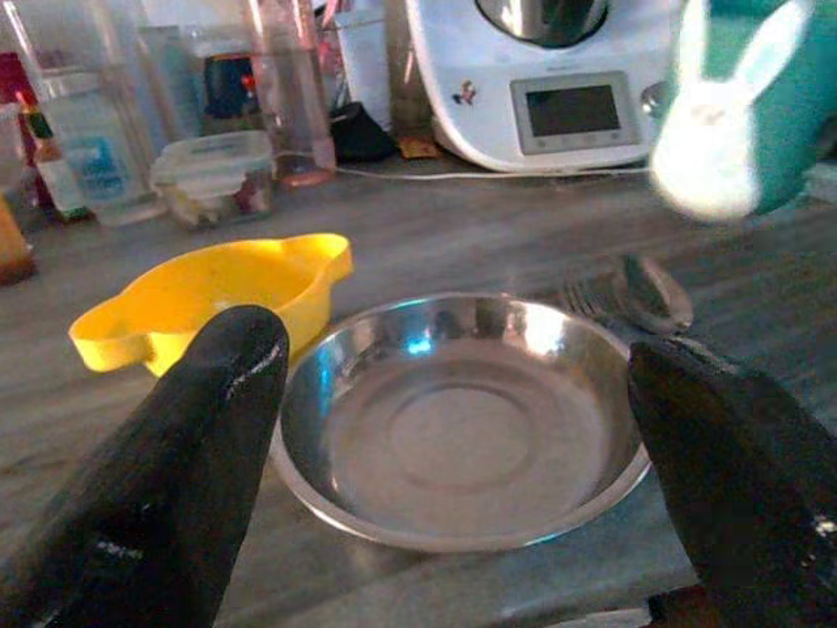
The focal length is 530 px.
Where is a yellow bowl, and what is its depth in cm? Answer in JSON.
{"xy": [304, 258], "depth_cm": 30.6}
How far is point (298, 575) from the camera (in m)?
0.19
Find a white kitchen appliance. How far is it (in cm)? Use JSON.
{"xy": [521, 105], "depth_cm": 52.1}
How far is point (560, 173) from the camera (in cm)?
53.0
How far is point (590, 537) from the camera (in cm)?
18.9
